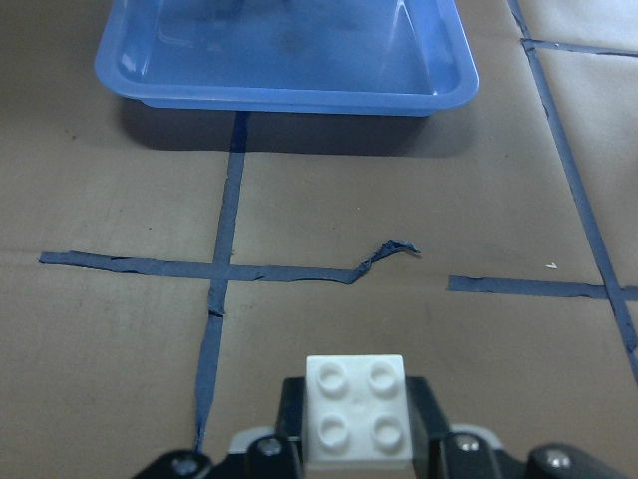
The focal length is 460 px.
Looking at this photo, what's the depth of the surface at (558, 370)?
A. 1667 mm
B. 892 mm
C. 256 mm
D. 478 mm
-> C.
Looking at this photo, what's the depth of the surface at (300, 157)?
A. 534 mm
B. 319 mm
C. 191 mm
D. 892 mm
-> B.
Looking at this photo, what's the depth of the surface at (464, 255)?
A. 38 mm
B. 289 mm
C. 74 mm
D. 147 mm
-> B.
